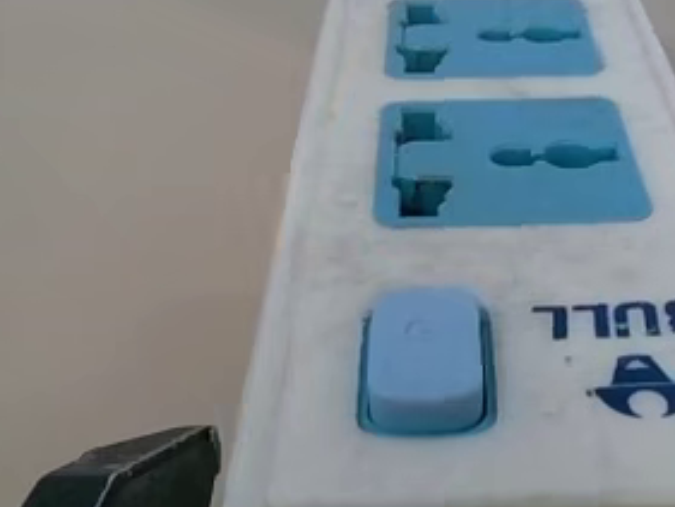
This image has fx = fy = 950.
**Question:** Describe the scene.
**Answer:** A white power strip with blue sockets and a blue rocker switch stretches away from the camera over a plain brownish-grey surface. Dark blue upside-down lettering and a logo are on its right side. A black gripper tip shows at the lower left.

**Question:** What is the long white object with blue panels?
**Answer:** It is a power strip with blue socket panels.

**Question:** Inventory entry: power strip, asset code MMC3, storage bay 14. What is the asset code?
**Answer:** MMC3

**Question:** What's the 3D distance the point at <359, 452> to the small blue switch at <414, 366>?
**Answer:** Somewhere around 0.9 centimeters.

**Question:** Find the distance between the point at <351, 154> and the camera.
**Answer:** Roughly 12.5 centimeters.

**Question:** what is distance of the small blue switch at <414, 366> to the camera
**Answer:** 8.4 centimeters.

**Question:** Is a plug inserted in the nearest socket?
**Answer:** No, it's empty.

